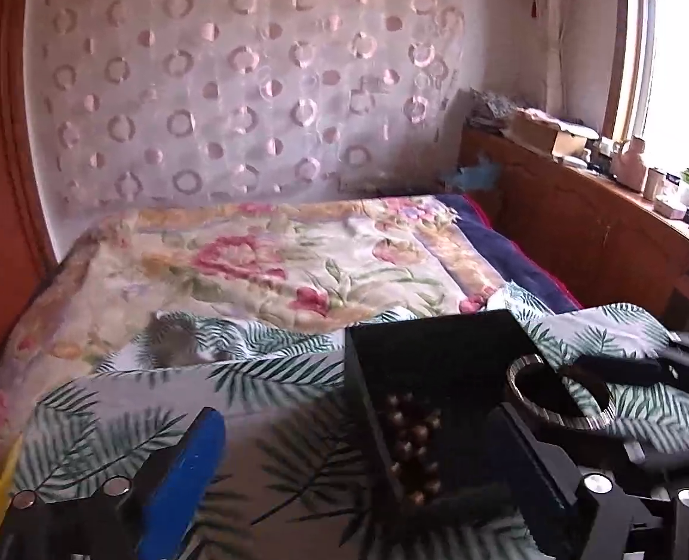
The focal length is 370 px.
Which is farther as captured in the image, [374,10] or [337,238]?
[374,10]

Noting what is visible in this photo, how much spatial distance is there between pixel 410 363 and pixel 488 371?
6.8 centimetres

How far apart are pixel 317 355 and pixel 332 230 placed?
2.966ft

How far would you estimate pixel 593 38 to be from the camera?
51.82 inches

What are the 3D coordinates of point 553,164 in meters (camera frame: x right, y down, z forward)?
(0.941, -0.550, 1.427)

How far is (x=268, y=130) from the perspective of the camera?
5.880 feet

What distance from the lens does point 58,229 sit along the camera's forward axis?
1639 mm

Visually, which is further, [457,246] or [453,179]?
[453,179]

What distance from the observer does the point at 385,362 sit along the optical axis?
0.247 m

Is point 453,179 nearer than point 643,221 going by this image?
No

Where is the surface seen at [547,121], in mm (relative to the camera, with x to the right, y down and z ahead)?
(931, -764, 1410)

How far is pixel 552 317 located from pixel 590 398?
0.377 feet

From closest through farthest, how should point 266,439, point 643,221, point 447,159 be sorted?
point 266,439, point 643,221, point 447,159

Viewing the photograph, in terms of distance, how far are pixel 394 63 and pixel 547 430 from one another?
2.032 m

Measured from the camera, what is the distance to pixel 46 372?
50.3 centimetres

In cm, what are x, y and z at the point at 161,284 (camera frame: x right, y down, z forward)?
(-46.9, 0.5, 85.9)

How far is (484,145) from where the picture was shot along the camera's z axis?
6.185 ft

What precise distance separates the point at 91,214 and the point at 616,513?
225.1cm

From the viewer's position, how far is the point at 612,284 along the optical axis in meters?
1.200

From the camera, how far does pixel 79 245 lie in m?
0.983

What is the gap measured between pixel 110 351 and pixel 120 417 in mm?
486

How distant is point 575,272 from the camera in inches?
54.86

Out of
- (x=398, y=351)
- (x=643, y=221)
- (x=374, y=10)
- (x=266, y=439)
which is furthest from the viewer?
(x=374, y=10)
